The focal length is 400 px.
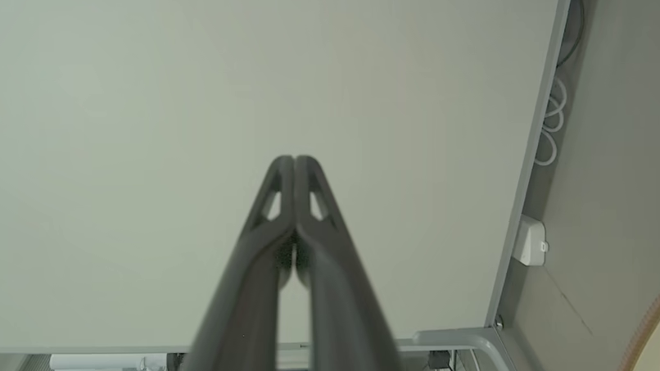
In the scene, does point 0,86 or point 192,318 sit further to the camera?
point 192,318

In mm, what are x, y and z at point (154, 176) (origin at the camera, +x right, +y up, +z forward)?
(-321, 16, 709)

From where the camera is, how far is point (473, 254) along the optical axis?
0.876 m

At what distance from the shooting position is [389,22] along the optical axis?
61.5 cm

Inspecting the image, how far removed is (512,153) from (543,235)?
0.219 meters

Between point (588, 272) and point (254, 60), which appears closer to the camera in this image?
point (254, 60)

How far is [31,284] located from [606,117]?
1132 millimetres

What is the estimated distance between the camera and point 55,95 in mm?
614

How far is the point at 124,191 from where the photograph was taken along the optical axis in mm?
719

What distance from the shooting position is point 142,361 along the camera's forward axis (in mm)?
994

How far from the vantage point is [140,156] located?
27.01 inches

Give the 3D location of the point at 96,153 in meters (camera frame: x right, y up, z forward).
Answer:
(-0.413, 0.055, 0.674)

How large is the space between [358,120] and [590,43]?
413mm

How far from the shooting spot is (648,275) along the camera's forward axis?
0.613 m

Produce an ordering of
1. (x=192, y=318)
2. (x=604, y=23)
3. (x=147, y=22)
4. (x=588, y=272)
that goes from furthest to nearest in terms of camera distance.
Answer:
(x=192, y=318)
(x=588, y=272)
(x=604, y=23)
(x=147, y=22)

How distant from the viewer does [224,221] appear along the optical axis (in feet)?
2.540

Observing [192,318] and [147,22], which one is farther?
[192,318]

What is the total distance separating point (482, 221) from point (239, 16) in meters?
0.603

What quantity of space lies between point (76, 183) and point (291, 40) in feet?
1.541

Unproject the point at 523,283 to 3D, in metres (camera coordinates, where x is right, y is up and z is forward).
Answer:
(0.435, -0.220, 0.961)

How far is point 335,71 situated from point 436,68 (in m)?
0.168

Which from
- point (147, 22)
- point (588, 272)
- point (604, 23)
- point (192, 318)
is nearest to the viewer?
point (147, 22)

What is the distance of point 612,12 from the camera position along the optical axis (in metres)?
0.625
